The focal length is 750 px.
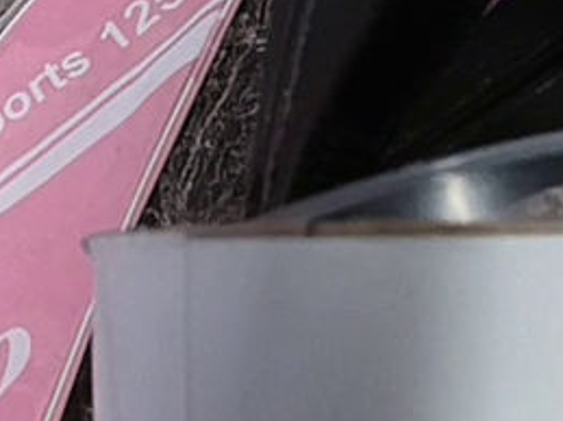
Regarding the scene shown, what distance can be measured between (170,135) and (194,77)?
0.028 metres

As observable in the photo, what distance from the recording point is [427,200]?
87 millimetres

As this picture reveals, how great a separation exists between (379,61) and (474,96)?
3.4 centimetres

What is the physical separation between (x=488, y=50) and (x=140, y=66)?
243mm

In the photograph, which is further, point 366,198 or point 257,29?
point 257,29

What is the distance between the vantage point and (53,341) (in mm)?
273

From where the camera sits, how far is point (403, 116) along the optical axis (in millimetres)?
76

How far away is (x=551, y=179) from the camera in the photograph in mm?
87

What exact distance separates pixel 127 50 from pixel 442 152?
0.254m

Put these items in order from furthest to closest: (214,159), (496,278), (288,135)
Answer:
1. (214,159)
2. (288,135)
3. (496,278)

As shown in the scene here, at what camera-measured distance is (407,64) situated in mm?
69

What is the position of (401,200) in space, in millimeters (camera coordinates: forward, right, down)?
(87, 14, -1)

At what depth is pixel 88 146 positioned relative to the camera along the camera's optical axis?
0.309 meters

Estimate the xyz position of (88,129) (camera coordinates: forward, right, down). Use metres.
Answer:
(0.313, -0.083, -0.034)

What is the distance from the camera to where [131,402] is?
0.063 meters

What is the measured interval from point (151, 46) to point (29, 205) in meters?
0.087

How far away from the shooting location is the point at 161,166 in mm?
295

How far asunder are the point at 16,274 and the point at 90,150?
0.060m

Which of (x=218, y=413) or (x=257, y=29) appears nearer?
(x=218, y=413)

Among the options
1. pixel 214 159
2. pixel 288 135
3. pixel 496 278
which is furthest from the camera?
pixel 214 159

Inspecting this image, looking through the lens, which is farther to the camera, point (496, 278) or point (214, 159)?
point (214, 159)

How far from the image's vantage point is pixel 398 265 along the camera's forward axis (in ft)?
0.162

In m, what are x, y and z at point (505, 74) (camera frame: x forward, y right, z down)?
(0.097, 0.030, -0.018)
